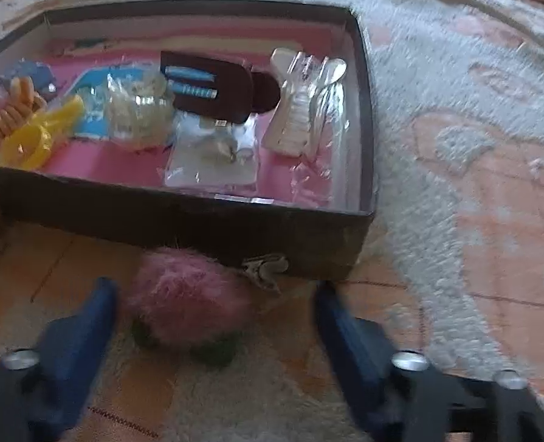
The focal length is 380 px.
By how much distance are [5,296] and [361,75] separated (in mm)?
214

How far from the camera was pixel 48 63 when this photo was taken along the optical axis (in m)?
0.270

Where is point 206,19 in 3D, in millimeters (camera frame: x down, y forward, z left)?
(-172, 284, 52)

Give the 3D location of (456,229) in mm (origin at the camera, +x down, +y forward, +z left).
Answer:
(5, 161, -87)

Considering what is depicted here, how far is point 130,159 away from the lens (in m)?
0.186

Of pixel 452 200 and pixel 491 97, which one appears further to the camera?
pixel 491 97

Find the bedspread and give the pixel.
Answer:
[523,135]

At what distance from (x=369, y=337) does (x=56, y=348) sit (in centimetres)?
7.7

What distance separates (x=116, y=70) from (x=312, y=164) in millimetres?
172

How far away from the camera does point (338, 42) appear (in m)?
0.274

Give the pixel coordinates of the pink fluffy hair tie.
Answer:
(189, 302)

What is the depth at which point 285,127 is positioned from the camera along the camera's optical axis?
0.172 metres

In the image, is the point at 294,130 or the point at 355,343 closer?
the point at 355,343

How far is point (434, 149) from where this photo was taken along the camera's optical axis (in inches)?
7.86

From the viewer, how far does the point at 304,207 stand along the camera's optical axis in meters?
0.118

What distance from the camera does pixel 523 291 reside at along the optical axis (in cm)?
13.6

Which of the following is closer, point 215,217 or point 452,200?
point 215,217

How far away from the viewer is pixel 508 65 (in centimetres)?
28.3

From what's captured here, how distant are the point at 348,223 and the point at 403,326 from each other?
0.047m
